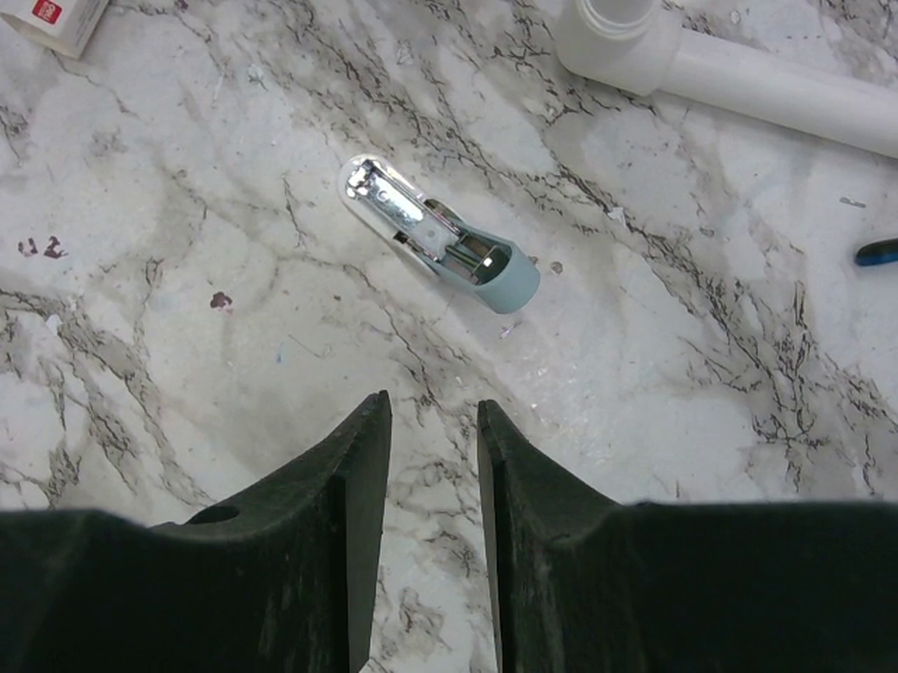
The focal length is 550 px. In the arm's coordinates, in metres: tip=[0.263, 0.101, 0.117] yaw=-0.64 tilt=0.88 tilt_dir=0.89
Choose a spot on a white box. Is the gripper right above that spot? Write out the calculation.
White box: pixel (61, 24)
Spot straight below the gripper: (431, 386)
Gap right in the image ≈ -0.153 m
Gap up in the image ≈ 0.154 m
Image right, in the arm's axes = (cos(yaw), sin(yaw)) = (cos(-0.64), sin(-0.64)) = (0.802, -0.597)
Image up, in the arm's axes = (-sin(yaw), cos(yaw)) = (0.597, 0.802)
Move = gap right × image right + gap up × image up = -0.153 × (0.802, -0.597) + 0.154 × (0.597, 0.802) = (-0.031, 0.215) m
Goal = tip + move = (0.263, 0.101) + (-0.031, 0.215) = (0.232, 0.316) m
Length of the move = √((-0.031)² + 0.215²) = 0.217 m
Lined up (within 0.02 m)? 0.217 ≥ 0.02, so no
